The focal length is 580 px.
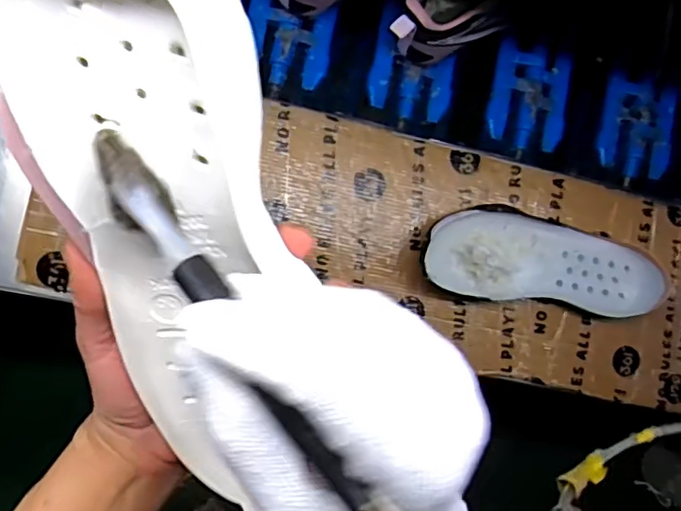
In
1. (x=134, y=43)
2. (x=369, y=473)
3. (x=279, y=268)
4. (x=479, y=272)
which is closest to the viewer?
(x=369, y=473)

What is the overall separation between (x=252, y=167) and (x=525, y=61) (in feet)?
1.71

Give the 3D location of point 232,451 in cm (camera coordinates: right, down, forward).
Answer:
(-3.4, 6.2, 18.6)

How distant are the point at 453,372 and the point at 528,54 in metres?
0.54

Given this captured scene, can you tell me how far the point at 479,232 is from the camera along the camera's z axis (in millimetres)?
584

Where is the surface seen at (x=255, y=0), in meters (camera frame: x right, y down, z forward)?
(-0.088, -0.265, 0.607)

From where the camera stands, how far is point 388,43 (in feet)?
2.00

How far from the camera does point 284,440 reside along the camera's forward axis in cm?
18.7

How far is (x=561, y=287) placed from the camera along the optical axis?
0.60m

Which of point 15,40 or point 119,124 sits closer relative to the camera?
point 15,40

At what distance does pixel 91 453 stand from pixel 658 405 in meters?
0.58

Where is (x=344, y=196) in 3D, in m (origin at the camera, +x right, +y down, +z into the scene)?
(0.005, -0.060, 0.587)

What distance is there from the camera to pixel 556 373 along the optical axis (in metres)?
0.62

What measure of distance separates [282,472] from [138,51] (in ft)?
0.49

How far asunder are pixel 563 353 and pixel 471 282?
142 millimetres

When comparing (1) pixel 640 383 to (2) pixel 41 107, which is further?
(1) pixel 640 383

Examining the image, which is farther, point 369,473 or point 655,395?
point 655,395

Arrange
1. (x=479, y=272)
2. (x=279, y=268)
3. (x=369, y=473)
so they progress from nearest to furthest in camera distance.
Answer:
(x=369, y=473) < (x=279, y=268) < (x=479, y=272)

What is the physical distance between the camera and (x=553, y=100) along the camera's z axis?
64.9 centimetres

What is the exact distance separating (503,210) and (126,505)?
1.398ft

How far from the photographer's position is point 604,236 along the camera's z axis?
60.5 cm

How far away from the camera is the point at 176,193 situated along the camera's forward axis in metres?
0.23

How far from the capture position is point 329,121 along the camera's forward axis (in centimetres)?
58.2
